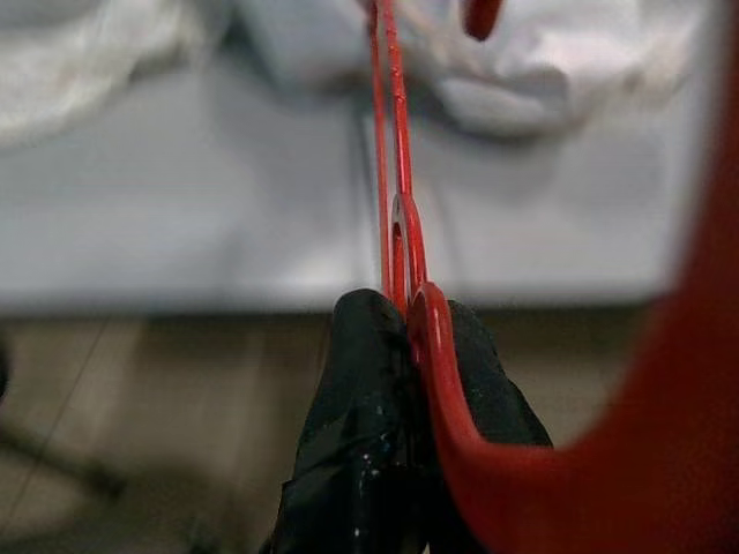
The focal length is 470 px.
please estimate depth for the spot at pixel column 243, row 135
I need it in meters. 0.241 m.
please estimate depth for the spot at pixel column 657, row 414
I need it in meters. 0.076 m.
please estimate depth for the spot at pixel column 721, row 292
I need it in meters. 0.091 m.
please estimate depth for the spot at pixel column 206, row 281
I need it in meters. 0.187 m.
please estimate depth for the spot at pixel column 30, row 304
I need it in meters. 0.195 m.
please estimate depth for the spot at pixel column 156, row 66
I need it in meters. 0.303 m.
